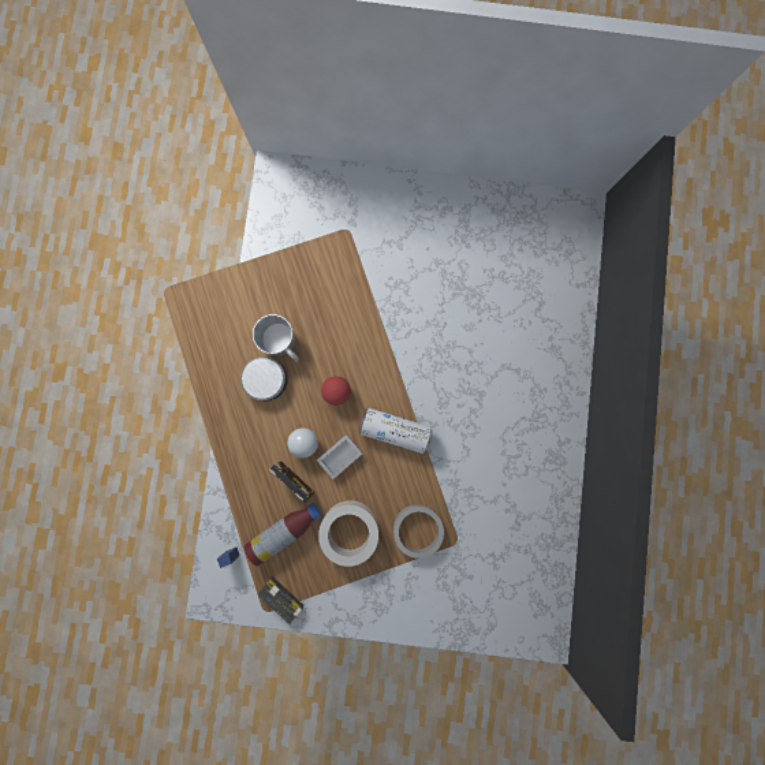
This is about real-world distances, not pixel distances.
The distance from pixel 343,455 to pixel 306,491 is 98 mm.
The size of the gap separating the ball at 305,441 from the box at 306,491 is 29 mm.
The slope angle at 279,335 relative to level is 0 deg.
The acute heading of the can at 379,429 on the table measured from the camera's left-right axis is 17 deg.
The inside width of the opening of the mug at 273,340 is 71 mm.
